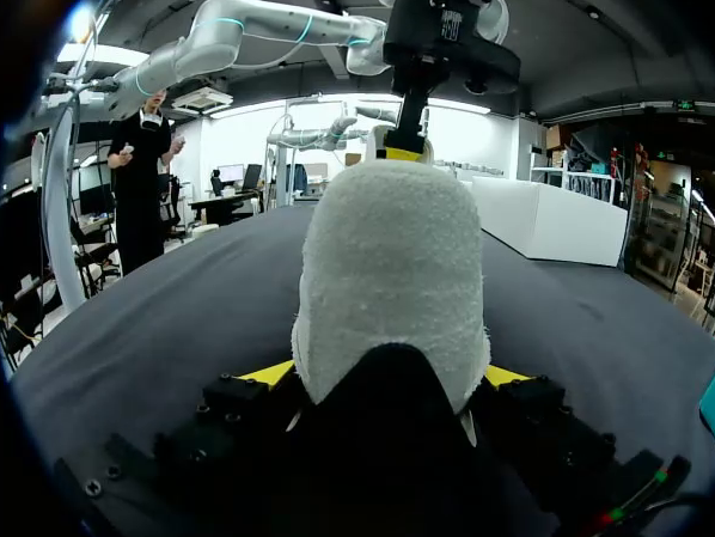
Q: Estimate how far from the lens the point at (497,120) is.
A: Approximately 3.65 m
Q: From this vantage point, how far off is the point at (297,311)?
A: Approximately 0.22 m
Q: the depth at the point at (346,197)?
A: Approximately 0.06 m
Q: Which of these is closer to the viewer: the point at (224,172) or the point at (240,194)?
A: The point at (240,194)
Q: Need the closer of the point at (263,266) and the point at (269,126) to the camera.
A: The point at (263,266)
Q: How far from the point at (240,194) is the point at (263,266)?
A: Approximately 1.89 m
